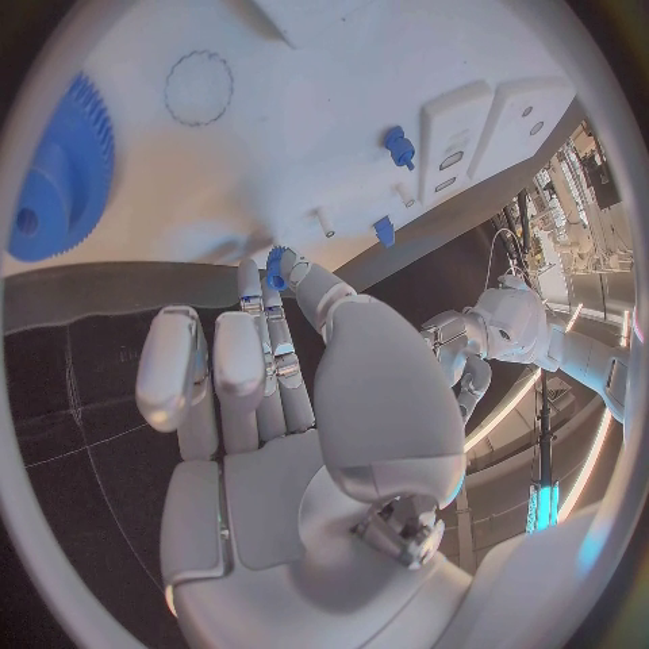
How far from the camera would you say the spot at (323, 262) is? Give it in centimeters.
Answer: approximately 23.6 centimeters
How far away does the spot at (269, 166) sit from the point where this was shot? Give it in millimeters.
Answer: approximately 75 millimeters
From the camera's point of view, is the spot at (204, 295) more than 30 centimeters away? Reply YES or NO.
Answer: NO
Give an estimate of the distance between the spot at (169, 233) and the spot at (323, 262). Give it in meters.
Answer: approximately 0.185 meters
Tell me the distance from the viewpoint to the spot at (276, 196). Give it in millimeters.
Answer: approximately 96 millimeters
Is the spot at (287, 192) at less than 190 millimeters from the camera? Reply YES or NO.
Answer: YES
